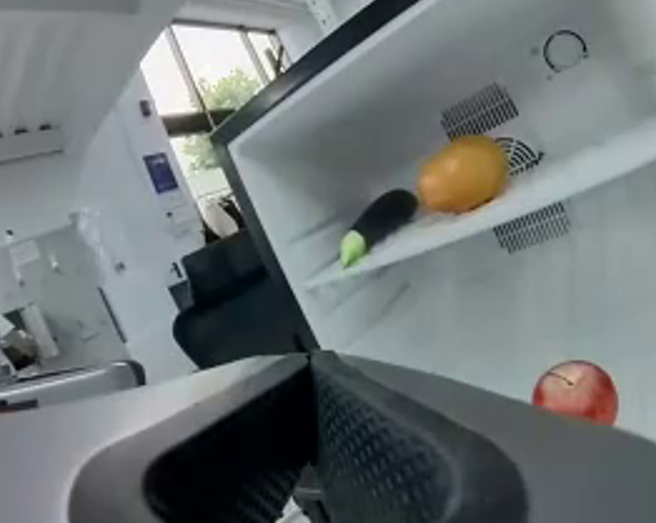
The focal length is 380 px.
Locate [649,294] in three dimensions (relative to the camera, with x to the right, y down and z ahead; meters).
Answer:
(0.363, 0.055, 0.369)

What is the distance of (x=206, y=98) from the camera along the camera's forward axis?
4.284 m

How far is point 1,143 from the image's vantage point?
2.571 meters

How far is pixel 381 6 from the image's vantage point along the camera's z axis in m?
0.224

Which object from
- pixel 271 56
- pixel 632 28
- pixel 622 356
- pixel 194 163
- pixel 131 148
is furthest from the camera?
pixel 271 56

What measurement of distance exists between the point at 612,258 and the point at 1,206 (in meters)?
3.799

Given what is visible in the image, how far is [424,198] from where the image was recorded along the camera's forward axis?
0.327 meters

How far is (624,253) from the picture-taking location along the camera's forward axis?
1.224ft

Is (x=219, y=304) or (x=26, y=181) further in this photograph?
(x=26, y=181)

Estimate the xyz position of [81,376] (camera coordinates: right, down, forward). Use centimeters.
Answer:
(-13.1, 6.8, 18.6)

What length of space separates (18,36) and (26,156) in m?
1.435

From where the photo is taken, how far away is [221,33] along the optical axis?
15.063 feet

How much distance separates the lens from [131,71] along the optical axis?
7.597ft

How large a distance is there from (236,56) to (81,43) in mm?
3063

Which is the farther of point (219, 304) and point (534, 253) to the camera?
point (219, 304)

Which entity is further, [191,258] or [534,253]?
[191,258]

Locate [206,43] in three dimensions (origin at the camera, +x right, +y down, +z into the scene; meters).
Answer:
(-1.676, -2.910, 4.407)

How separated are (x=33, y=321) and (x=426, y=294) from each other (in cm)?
288.2

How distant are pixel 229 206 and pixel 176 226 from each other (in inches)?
31.09

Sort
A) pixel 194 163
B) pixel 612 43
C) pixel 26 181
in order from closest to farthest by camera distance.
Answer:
pixel 612 43, pixel 26 181, pixel 194 163

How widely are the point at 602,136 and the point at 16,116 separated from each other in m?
3.713

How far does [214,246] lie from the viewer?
112.8cm

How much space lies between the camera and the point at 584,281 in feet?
1.342
